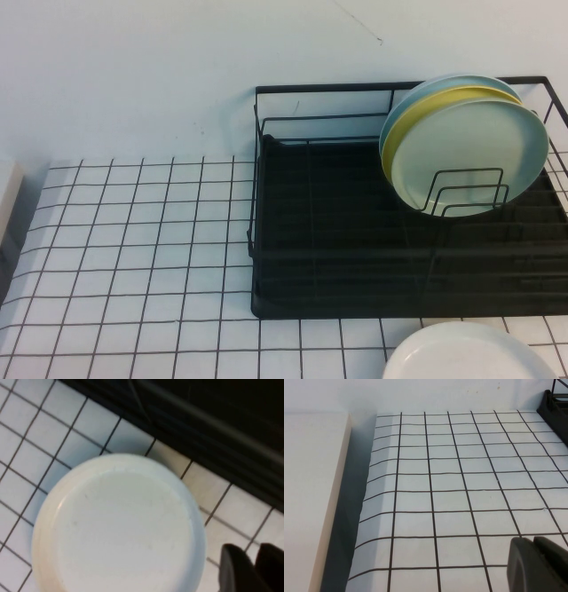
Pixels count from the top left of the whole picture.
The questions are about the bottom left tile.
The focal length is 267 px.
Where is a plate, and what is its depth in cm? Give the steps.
Pixel: (119, 525)
Edge pixels: (35, 522), (202, 522)
Span in the image = 202 − 35 = 167 px
True span ≈ 19.8 cm
Depth = focal length × true span ÷ span in the image = 267 × 19.8 ÷ 167 = 31.7 cm
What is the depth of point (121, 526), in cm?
32.2
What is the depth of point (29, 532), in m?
0.351
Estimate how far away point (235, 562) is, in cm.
9.3
